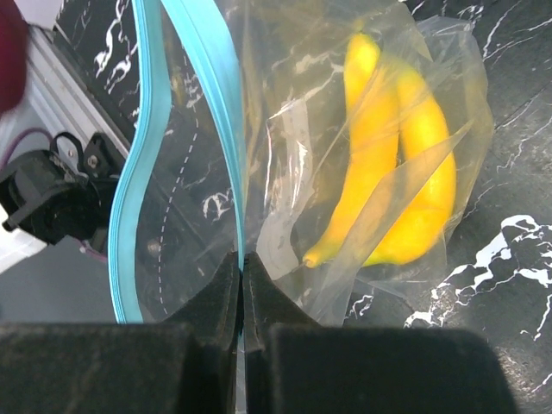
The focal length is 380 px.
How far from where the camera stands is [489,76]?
0.28 metres

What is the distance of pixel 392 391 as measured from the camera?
3.2 centimetres

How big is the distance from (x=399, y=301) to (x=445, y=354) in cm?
31.0

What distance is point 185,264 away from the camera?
0.43 metres

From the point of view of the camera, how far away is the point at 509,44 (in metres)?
0.28

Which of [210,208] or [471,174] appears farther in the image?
[210,208]

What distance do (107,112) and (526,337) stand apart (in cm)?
49.6

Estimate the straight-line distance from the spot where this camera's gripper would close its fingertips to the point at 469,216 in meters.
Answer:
0.22

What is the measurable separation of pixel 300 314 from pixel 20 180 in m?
0.36

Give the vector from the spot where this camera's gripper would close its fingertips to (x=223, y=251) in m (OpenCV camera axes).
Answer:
(-0.044, 0.028, 0.256)

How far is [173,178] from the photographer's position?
0.42m

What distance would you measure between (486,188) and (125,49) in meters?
0.42

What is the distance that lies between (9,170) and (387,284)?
365 millimetres

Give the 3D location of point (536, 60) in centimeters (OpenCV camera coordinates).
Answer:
(17.8, -10.1, 27.1)

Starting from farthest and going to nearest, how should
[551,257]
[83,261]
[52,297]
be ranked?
[52,297] → [83,261] → [551,257]

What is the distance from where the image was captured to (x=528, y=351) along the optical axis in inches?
11.23

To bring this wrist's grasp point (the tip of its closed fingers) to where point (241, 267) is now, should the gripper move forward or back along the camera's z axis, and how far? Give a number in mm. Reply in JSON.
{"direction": "back", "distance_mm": 25}

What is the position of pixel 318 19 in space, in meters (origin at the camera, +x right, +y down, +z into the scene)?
(0.035, -0.156, 0.315)

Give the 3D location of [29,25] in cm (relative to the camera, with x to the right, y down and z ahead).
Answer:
(-37.3, -27.6, 53.6)

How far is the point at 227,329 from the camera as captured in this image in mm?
77

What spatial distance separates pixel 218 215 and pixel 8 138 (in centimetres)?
44.3

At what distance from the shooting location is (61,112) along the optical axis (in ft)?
1.69

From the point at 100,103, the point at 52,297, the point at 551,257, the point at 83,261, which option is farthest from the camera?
the point at 52,297

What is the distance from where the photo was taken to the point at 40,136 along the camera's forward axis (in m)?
0.54

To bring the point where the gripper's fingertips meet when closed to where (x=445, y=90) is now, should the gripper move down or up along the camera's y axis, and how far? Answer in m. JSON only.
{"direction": "up", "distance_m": 0.103}

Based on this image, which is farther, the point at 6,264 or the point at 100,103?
the point at 100,103

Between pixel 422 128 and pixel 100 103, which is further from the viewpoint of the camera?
pixel 100 103
